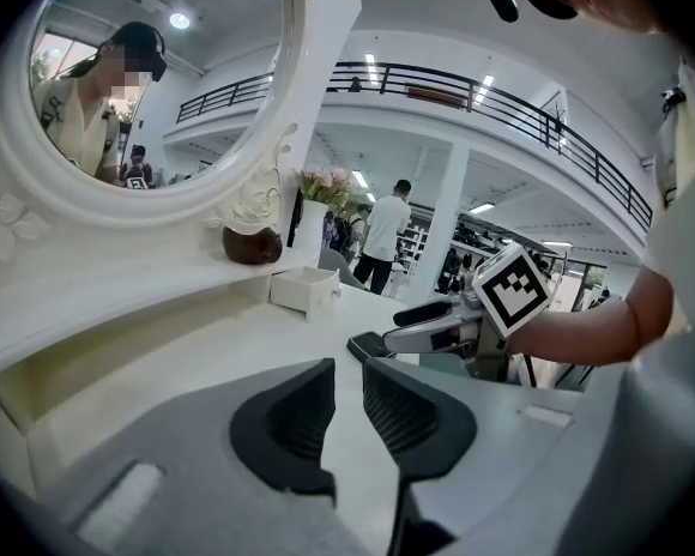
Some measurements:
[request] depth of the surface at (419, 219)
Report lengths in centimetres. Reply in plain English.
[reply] The surface at (419, 219) sits 410.6 cm from the camera.
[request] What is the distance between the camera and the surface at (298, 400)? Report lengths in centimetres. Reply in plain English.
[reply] Measured from the camera, the surface at (298, 400) is 7.3 cm away.
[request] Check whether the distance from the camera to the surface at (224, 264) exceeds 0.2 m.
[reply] Yes
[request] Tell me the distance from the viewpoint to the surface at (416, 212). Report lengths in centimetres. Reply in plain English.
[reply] Seen from the camera, the surface at (416, 212) lies at a depth of 412.8 cm.
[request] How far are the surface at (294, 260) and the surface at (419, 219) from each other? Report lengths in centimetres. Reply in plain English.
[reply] As the crow flies, the surface at (294, 260) to the surface at (419, 219) is 438.3 cm.
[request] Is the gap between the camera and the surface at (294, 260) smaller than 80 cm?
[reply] Yes
